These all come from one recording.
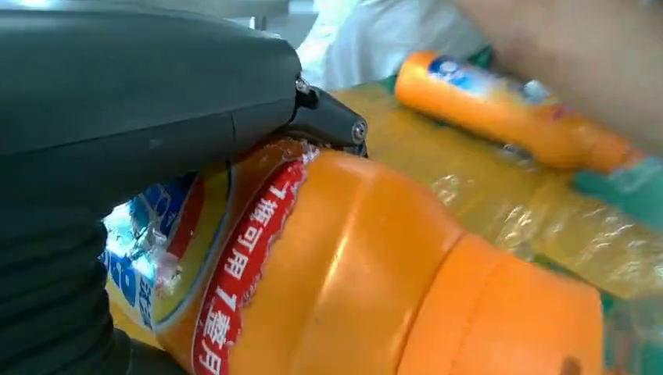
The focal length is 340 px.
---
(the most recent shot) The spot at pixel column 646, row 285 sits 246 millimetres from the camera.
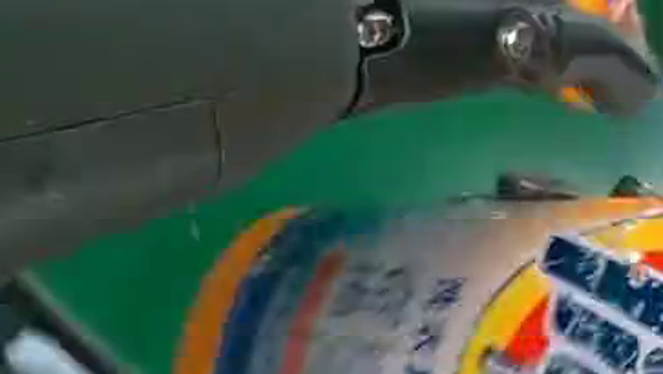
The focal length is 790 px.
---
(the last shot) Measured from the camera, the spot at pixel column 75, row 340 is 356 millimetres away.
